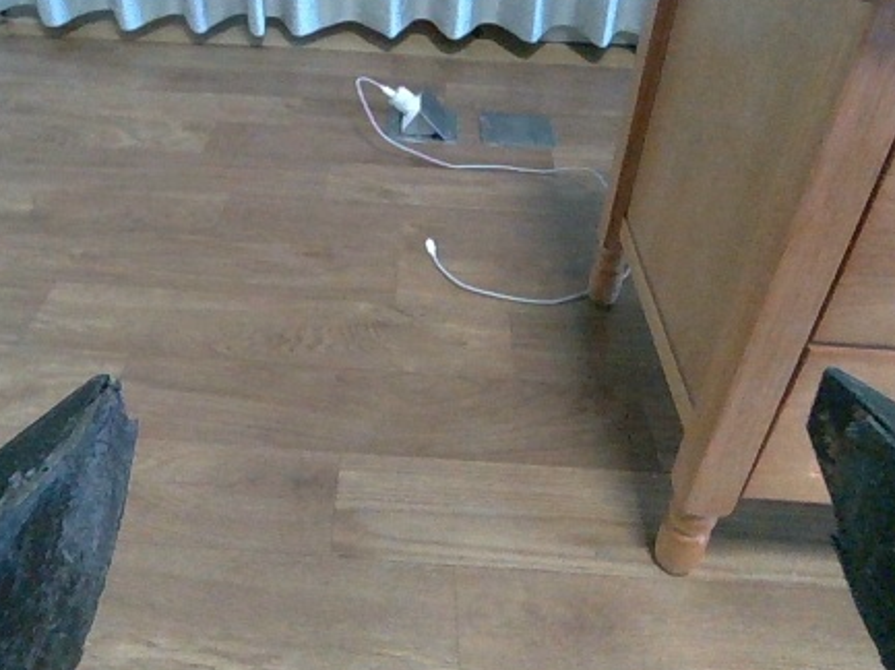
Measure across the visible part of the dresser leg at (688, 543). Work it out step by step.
Real size ~ 3.9 cm
Endpoints: (658, 533), (706, 550)
Apparent size = sqrt((706 - 658)**2 + (550 - 533)**2) = 51 px
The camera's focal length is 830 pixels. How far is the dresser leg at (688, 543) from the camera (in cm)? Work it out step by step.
Distance from the camera = focal length * real size / apparent size = 830 * 3.9 / 51 = 63.5 cm
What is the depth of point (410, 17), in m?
1.703
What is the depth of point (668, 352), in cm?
73.0
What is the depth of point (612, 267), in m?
0.978
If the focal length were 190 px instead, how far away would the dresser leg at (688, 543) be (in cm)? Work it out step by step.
Distance from the camera = focal length * real size / apparent size = 190 * 3.9 / 51 = 14.5 cm
